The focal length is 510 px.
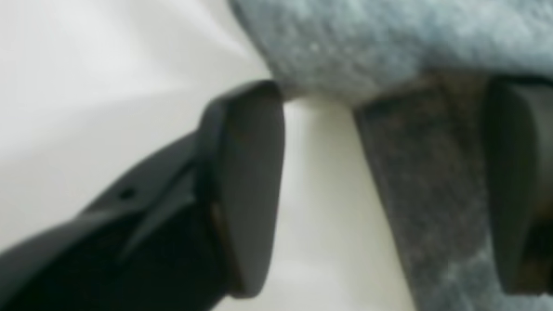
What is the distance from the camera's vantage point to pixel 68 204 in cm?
14.4

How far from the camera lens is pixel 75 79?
0.136 m

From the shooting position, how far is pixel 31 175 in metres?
0.147

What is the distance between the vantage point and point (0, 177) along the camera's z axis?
15.1 centimetres

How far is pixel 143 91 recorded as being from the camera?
0.429ft

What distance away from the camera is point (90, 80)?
5.30 inches

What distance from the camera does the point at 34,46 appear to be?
0.139m
